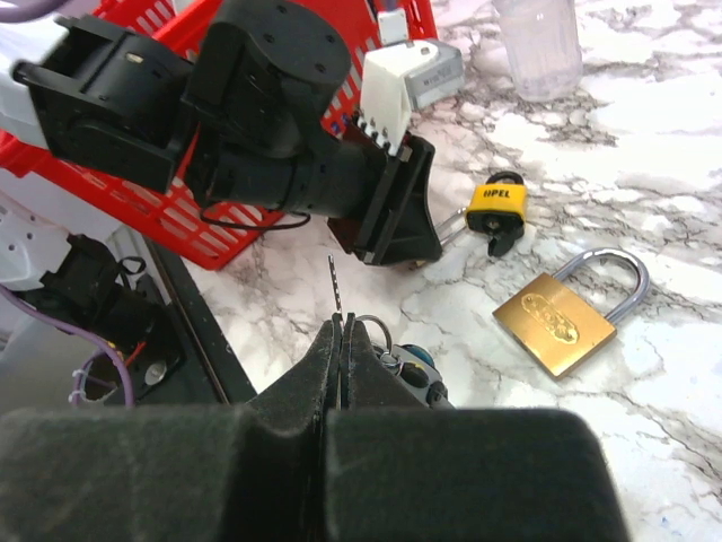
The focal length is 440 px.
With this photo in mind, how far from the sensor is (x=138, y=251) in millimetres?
676

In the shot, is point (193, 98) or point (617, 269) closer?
point (193, 98)

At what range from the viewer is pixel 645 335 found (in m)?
0.284

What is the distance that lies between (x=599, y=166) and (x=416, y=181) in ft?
0.564

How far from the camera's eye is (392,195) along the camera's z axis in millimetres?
316

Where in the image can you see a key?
(334,281)

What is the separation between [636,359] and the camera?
0.279 metres

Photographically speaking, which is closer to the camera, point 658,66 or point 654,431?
point 654,431

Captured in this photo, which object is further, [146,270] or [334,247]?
[146,270]

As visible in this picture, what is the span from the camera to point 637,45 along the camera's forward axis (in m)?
0.429

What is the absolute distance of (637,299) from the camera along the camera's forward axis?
29.5 cm

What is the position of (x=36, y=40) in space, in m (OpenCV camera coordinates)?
(-0.172, -0.123, 0.231)

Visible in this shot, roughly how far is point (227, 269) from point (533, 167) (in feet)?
1.186

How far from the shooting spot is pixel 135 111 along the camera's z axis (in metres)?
0.233

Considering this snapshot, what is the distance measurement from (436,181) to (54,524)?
0.450 m

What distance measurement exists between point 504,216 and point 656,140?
0.461 feet

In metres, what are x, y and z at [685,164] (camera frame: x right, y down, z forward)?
(0.247, -0.084, 0.337)

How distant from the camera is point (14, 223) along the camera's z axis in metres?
0.389
